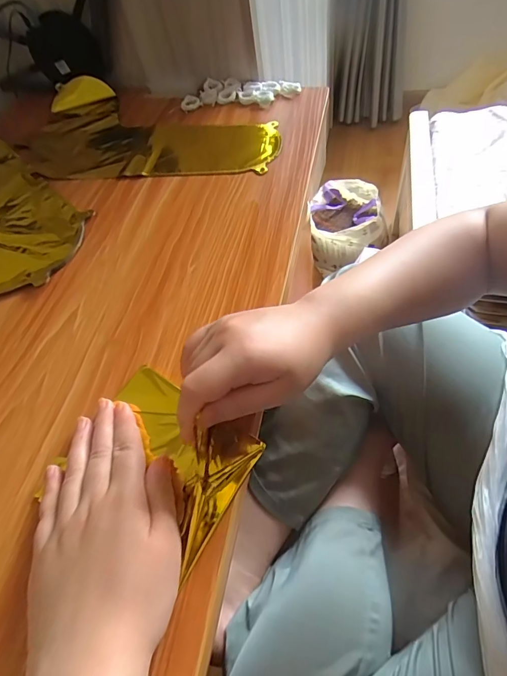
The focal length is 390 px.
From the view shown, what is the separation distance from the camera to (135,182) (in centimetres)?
48.3

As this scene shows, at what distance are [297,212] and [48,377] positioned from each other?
0.290 metres

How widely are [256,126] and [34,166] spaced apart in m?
0.314

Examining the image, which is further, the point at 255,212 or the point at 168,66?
the point at 168,66

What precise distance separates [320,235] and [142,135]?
75.6 centimetres

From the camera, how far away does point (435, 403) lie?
539mm

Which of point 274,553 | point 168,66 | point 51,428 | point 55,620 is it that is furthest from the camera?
point 168,66

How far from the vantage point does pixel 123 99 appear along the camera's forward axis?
60.9 cm

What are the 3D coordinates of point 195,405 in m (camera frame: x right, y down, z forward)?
(-0.036, 0.040, 0.248)

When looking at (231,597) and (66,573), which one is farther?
(231,597)

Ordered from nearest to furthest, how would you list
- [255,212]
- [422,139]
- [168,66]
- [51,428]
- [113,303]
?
1. [51,428]
2. [113,303]
3. [255,212]
4. [168,66]
5. [422,139]

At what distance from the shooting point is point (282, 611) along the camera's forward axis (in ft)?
1.333

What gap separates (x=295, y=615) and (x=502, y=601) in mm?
192

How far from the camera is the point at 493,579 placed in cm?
38.3

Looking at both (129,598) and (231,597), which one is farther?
(231,597)

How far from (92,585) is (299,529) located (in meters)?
0.329

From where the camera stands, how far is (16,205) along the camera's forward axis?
48.6 cm

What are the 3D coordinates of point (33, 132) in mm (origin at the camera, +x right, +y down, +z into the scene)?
(-328, -308, 563)

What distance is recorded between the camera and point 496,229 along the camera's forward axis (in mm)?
342

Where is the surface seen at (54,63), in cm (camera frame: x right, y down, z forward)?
(-32.5, -45.0, 60.3)

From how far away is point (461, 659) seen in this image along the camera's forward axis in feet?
1.209

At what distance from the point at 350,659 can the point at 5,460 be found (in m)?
0.343

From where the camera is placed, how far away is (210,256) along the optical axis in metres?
0.409
